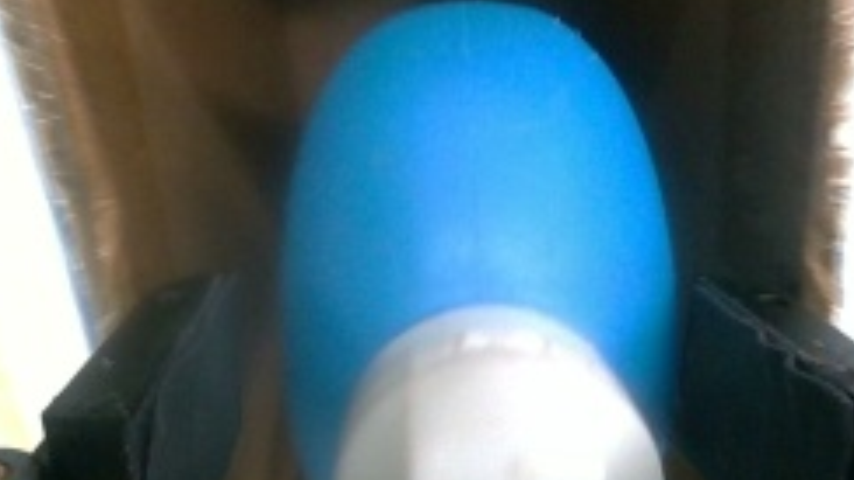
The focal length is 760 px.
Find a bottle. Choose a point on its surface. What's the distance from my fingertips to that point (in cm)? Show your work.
Where the fingertips would meet: at (450, 317), depth ≈ 11.2 cm
Bottle: at (481, 271), depth ≈ 7.1 cm
Forward = object depth − fingertip depth = 7.1 − 11.2 = -4.1 cm
Right of the fingertips ≈ -0.1 cm
Down from the fingertips ≈ -0.7 cm
Total distance = √(forward² + right² + down²) = √((-4.1)² + (-0.1)² + (-0.7)²) = 4.2 cm
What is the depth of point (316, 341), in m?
0.076
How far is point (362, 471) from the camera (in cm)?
6.4
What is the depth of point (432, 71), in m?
0.082
